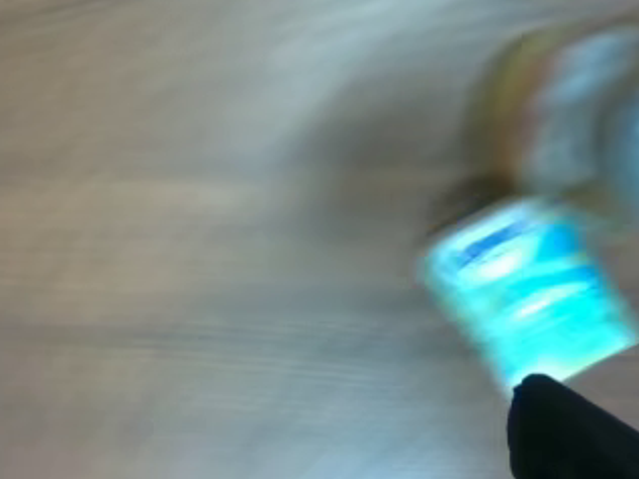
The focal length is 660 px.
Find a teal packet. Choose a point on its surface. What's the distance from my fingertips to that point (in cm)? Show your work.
Where the fingertips would meet: pixel (254, 404), depth ≈ 9.5 cm
Teal packet: pixel (512, 275), depth ≈ 26.1 cm
Ahead = object depth − fingertip depth = 26.1 − 9.5 = 16.6 cm
Right of the fingertips ≈ 10.3 cm
Down from the fingertips ≈ 1.0 cm
Distance = √(ahead² + right² + down²) = √(16.6² + 10.3² + 1.0²) = 19.6 cm
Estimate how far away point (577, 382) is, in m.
0.29
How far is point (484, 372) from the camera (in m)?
0.29
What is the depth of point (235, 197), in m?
0.31
